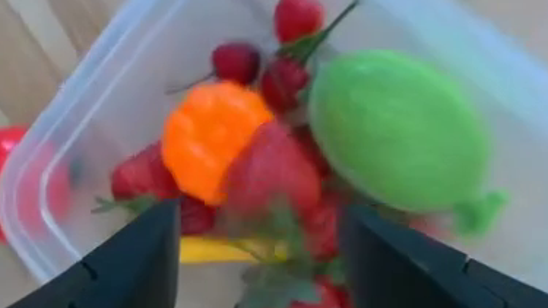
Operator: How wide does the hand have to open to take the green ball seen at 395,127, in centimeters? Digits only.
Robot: 6.9
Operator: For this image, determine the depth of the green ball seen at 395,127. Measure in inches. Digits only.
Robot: 6.5
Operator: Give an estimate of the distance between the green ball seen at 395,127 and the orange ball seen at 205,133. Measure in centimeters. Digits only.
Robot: 7.4
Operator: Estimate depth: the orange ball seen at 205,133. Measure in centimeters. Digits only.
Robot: 19.6
